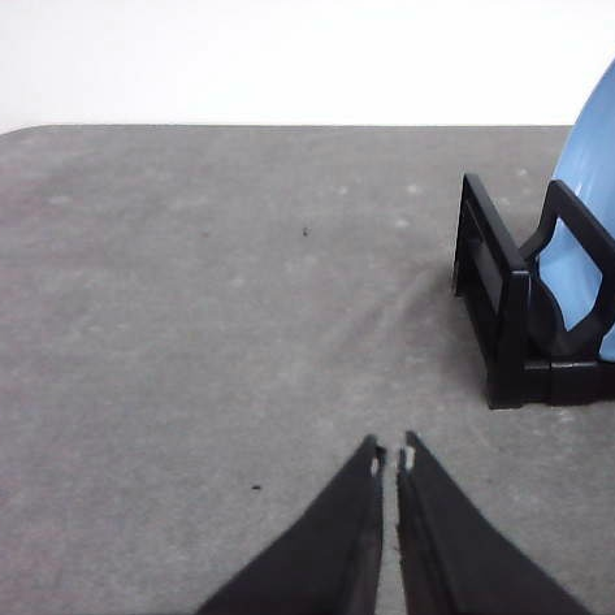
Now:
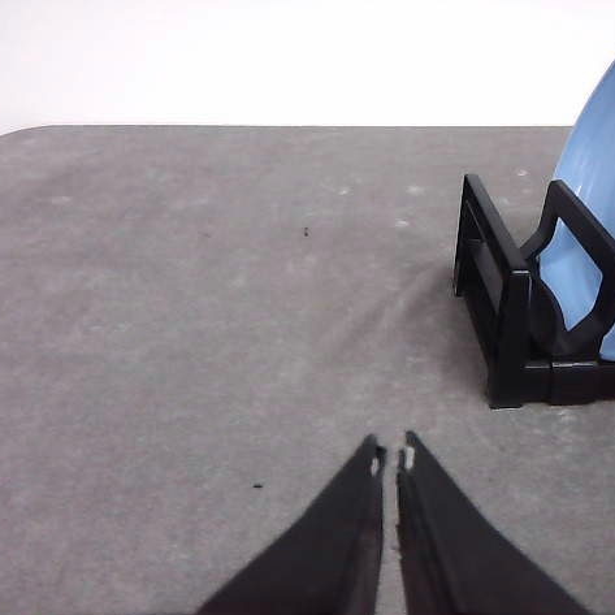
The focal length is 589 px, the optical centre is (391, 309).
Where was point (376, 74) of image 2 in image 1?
out of view
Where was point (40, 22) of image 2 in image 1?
out of view
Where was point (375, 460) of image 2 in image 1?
on the gripper
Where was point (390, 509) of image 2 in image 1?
on the gripper
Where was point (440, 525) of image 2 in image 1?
on the gripper
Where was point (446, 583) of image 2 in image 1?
on the gripper
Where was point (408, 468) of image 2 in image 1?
on the gripper
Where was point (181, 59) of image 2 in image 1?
out of view
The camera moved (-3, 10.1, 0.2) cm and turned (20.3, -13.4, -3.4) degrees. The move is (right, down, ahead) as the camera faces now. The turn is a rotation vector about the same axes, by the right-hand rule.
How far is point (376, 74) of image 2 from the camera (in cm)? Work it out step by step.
Same point in image 1: out of view, so can't triangulate
Estimated depth ≈ 66.4 cm
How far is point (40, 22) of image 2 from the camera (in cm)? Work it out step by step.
Same point in image 1: out of view, so can't triangulate
Estimated depth ≈ 62.1 cm
